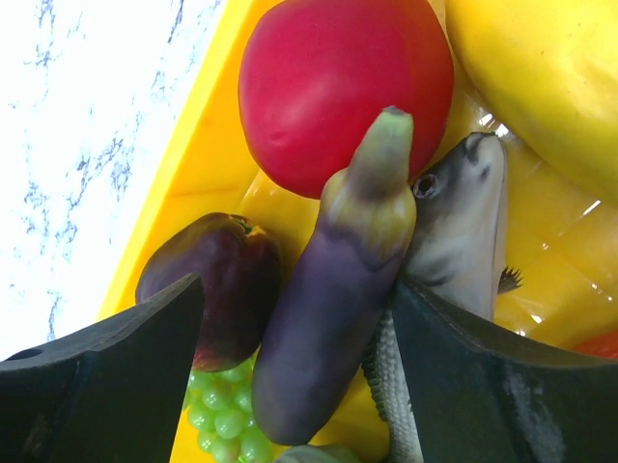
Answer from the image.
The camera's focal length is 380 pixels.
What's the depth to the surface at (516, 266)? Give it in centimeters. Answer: 16.3 cm.
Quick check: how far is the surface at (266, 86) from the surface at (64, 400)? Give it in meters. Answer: 0.099 m.
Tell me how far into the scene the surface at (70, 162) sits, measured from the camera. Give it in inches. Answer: 12.8 in.
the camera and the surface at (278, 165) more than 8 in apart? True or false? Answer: False.
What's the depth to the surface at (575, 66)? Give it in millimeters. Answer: 102 mm.
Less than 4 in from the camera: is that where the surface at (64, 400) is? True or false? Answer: True.
